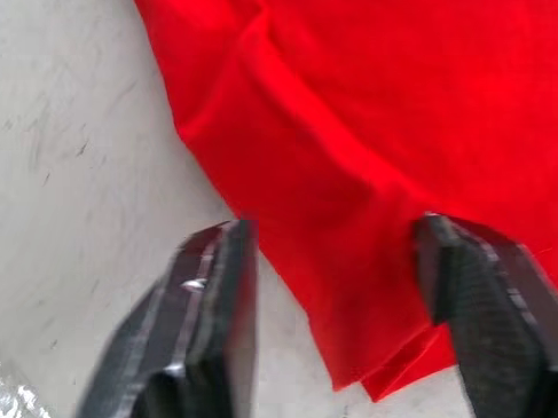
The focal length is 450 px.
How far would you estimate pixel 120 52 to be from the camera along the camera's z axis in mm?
136

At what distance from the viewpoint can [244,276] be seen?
0.074m

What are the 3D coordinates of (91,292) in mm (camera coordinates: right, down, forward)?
(-56, 25, 138)

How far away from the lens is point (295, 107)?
0.107 meters

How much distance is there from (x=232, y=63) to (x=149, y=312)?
71 mm

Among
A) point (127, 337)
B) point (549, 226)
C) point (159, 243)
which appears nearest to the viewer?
point (127, 337)

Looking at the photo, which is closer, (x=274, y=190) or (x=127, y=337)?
(x=127, y=337)

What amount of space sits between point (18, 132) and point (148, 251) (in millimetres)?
58

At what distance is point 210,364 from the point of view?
0.197ft

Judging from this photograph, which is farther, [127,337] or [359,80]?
[359,80]

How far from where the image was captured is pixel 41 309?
0.462ft

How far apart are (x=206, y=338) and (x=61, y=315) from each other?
9.7cm

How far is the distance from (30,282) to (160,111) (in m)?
0.067

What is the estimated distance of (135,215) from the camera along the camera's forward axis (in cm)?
13.5

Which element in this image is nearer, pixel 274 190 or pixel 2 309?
pixel 274 190

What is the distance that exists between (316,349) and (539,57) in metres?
0.094

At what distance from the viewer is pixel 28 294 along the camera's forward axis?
5.57 inches

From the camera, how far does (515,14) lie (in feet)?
0.352

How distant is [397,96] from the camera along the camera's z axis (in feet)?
0.364

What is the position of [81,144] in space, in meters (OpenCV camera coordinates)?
(-0.060, -0.020, 0.138)

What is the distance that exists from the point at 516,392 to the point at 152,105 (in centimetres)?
11.5

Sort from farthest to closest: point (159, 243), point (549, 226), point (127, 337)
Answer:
point (159, 243), point (549, 226), point (127, 337)

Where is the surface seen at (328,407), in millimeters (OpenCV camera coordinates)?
(13, 53, 123)
